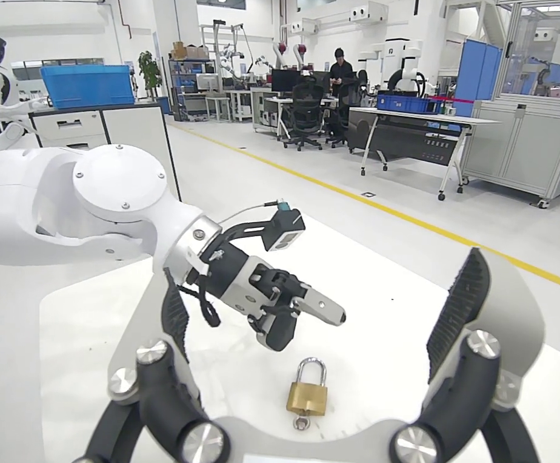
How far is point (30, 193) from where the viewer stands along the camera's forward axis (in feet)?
0.780

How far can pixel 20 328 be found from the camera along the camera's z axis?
1474 millimetres

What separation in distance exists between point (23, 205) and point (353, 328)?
1.354 ft

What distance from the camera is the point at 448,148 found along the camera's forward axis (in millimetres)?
2718

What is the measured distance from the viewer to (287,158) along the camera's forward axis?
14.070 ft

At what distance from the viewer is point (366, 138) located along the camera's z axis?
3725 mm

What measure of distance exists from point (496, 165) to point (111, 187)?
3.482 m

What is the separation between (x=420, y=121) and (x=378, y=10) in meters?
4.485

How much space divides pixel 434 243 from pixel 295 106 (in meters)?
3.426

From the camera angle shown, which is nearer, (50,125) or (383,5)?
(50,125)

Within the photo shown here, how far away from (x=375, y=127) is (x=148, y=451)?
3.603 meters

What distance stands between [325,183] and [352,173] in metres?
0.503

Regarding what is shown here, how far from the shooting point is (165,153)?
2247mm

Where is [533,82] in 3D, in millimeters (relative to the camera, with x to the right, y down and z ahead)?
(2343, -1392, 2445)

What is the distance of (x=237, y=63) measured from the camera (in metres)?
6.290

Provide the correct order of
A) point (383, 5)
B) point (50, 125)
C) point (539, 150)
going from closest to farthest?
point (50, 125), point (539, 150), point (383, 5)

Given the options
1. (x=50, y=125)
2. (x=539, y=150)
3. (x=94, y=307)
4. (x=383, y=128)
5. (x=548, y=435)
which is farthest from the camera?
(x=383, y=128)

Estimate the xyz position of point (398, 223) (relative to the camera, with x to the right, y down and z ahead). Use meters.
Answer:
(0.996, -0.077, 2.315)

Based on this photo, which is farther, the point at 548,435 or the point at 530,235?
the point at 530,235

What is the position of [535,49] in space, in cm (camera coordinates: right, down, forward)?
(231.2, -166.8, 237.4)

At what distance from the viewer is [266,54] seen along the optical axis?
6662 mm

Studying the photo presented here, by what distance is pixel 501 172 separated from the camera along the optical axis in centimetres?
272.1

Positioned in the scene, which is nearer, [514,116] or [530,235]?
[530,235]
